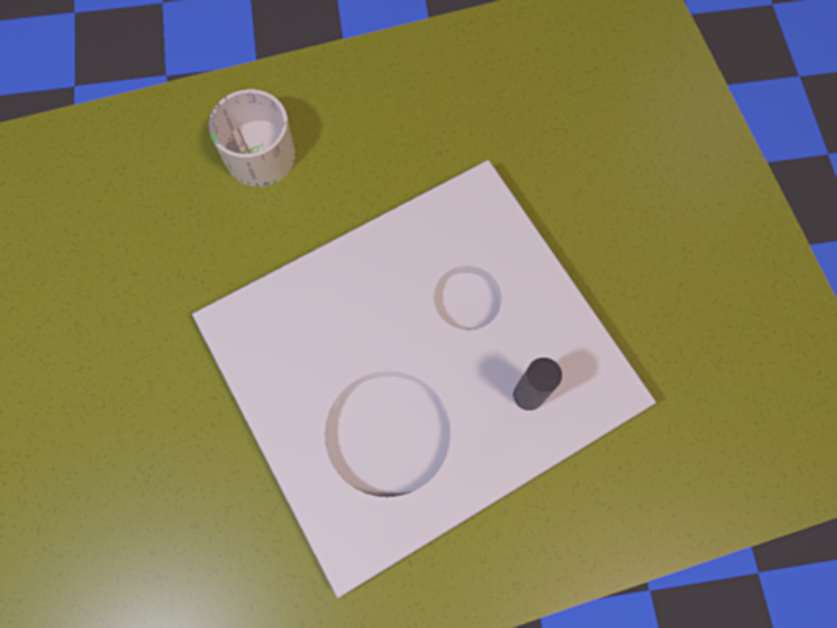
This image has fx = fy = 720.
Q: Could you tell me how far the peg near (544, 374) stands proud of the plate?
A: approx. 3.8 cm
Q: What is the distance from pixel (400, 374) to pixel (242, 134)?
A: approx. 14.3 cm
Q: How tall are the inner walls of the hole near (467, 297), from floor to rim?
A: approx. 0.9 cm
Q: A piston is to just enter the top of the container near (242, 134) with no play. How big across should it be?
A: approx. 3.2 cm
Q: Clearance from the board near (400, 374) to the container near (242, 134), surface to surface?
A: approx. 4.7 cm
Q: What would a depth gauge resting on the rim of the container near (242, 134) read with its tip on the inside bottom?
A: approx. 2.2 cm
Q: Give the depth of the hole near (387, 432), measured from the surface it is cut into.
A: approx. 1.0 cm
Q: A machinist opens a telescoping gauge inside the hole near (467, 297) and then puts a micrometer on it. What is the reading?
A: approx. 3.0 cm
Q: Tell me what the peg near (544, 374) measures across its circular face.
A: approx. 1.3 cm
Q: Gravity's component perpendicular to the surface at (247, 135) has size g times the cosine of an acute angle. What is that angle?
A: approx. 0 deg
